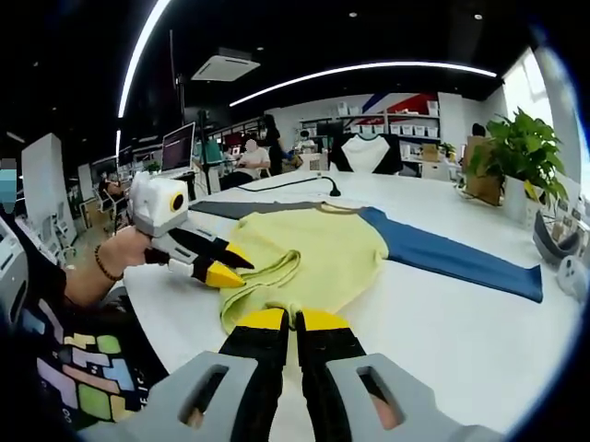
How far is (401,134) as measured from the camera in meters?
3.93

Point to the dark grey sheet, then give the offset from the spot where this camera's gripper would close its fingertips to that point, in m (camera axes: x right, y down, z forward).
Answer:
(230,210), offset (-0.193, -0.084, 0.425)

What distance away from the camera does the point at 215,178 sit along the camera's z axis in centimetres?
233.0

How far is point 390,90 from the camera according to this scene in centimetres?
382.4

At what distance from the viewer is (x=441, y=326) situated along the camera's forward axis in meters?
0.13

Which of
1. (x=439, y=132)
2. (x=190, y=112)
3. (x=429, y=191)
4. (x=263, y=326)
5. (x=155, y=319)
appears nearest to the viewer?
(x=263, y=326)

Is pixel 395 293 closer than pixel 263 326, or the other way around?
pixel 263 326

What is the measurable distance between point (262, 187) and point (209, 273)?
675mm

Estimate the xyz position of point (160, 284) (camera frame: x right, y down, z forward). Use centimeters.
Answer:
(-20.1, 9.8, 23.5)

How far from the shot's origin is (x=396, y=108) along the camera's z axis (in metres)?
3.94

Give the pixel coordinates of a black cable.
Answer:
[335, 191]

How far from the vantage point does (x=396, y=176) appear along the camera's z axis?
95.3 cm

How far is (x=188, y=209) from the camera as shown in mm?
623

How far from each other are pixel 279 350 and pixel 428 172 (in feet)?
9.73

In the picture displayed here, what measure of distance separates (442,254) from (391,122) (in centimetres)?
514.2

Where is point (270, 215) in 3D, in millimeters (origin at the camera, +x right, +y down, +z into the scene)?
(-52, -10, 454)

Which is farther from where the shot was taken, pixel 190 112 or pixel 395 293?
pixel 190 112

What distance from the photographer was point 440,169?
2063 mm

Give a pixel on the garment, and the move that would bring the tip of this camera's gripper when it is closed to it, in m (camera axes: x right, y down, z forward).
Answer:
(313, 253), offset (0.021, -0.004, 0.164)
